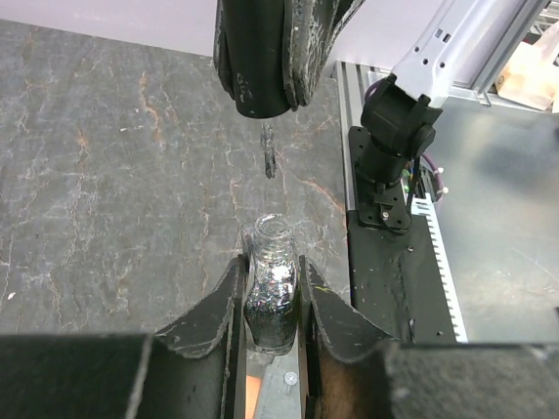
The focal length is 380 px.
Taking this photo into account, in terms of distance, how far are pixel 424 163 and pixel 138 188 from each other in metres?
0.42

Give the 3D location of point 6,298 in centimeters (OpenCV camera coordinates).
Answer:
(-27.0, 8.8, 37.3)

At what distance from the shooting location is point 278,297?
114mm

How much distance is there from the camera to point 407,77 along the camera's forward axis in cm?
43.6

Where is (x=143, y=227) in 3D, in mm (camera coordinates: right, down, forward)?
(-161, 21, 452)

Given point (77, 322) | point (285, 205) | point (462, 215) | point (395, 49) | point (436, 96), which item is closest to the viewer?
point (77, 322)

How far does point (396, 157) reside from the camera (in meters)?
0.50

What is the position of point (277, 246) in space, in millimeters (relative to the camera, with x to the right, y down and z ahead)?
(-1, 12, 122)

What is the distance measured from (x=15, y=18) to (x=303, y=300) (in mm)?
871

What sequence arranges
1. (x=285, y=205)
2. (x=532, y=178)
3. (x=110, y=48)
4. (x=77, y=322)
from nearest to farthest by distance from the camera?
(x=77, y=322) → (x=285, y=205) → (x=532, y=178) → (x=110, y=48)

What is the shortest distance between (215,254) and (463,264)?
317mm

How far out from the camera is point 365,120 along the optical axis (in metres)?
0.48

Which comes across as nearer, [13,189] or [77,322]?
[77,322]

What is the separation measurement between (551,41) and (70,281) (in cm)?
91.0

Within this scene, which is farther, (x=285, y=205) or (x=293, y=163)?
(x=293, y=163)

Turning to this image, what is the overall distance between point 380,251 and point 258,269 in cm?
38.7

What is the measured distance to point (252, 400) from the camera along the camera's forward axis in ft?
1.03

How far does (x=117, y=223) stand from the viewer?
44.9 centimetres

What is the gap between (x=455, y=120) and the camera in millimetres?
698

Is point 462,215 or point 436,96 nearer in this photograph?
point 436,96

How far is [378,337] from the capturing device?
0.249 ft

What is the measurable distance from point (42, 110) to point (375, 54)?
0.58 m

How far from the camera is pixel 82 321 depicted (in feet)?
1.22
